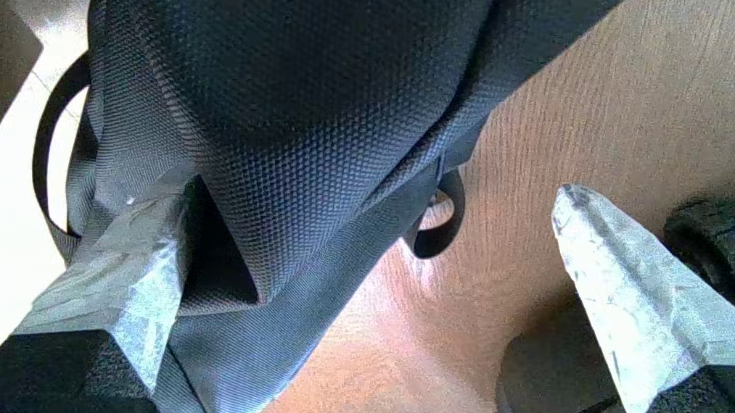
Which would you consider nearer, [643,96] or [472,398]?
[643,96]

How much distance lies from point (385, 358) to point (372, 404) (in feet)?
0.485

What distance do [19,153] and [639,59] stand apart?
477 mm

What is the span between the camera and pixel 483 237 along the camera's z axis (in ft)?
1.681

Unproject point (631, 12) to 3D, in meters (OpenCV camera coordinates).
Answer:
(0.188, -0.139, 0.345)

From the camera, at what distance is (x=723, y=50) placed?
38.7cm

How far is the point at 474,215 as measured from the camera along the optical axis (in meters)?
0.483

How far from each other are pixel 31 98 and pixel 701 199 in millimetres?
640

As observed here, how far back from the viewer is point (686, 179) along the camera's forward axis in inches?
19.76

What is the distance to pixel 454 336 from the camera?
0.649m

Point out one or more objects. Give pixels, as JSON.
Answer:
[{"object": "black pouch bag", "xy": [312, 85]}]

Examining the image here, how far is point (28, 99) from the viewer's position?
30.8cm

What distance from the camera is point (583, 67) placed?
373 mm

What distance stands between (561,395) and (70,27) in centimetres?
61.4

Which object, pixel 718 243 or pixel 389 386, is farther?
pixel 389 386

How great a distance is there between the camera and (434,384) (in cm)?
73.5

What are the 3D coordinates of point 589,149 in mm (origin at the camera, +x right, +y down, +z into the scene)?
(203, -52, 443)

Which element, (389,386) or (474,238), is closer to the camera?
(474,238)
